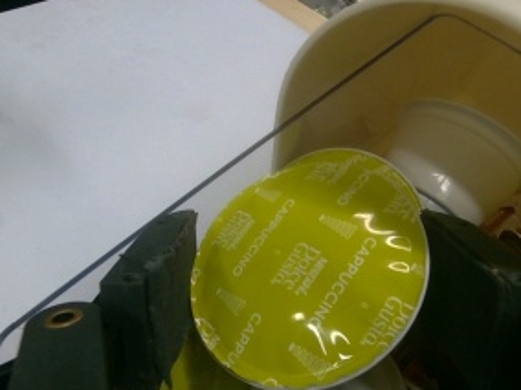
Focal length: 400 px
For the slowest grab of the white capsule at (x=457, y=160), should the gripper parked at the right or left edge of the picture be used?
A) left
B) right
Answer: A
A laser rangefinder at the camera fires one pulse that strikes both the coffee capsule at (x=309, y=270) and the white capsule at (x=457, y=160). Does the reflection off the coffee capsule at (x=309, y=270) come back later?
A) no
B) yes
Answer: A
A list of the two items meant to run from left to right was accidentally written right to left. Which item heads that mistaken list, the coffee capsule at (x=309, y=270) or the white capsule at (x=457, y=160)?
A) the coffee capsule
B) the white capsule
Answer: B
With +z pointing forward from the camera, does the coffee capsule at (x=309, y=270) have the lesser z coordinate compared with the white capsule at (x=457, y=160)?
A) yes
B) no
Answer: A
